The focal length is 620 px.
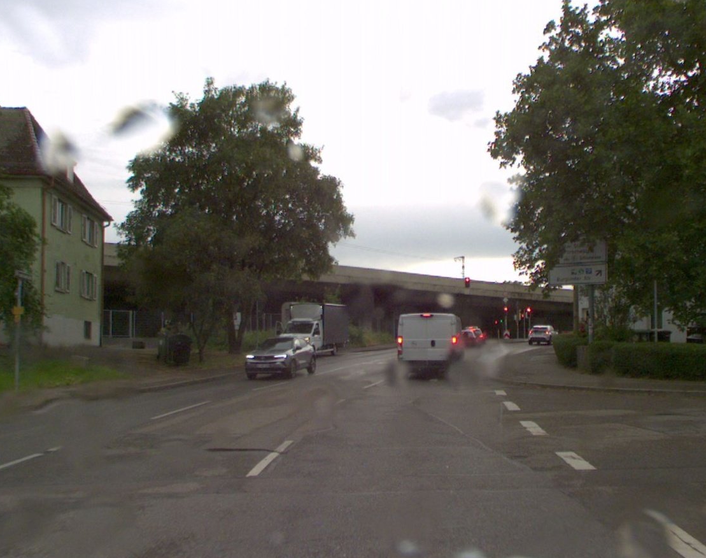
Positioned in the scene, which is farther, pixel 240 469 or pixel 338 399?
pixel 338 399

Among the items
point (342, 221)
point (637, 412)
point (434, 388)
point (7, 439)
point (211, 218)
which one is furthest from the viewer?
point (342, 221)

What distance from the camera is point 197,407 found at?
13660 millimetres

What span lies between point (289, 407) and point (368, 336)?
41.8 metres

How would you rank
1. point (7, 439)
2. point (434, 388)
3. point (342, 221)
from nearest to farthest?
point (7, 439)
point (434, 388)
point (342, 221)

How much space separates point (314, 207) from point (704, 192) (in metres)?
19.3

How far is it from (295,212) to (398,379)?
1298 cm

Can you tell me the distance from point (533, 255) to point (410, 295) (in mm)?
44962

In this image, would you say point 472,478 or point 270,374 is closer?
point 472,478

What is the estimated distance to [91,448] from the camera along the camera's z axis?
8663mm

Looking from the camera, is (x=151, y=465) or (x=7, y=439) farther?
(x=7, y=439)

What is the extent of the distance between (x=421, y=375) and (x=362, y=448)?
14543mm

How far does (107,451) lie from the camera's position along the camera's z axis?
829 cm

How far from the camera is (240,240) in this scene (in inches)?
1191

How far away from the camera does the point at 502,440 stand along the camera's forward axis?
882 cm

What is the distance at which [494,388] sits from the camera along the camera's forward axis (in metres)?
17.1

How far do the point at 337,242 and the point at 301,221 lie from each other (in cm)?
424

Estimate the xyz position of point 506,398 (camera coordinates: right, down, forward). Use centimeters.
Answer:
(360, 279, 1435)

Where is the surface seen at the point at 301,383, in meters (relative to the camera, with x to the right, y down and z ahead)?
(-1.70, 3.40, 20.00)

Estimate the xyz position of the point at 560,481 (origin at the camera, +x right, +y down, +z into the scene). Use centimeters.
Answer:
(217, 210, 632)

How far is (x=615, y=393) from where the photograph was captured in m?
15.3

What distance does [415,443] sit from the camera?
8522 millimetres

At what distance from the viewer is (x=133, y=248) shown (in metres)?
30.6
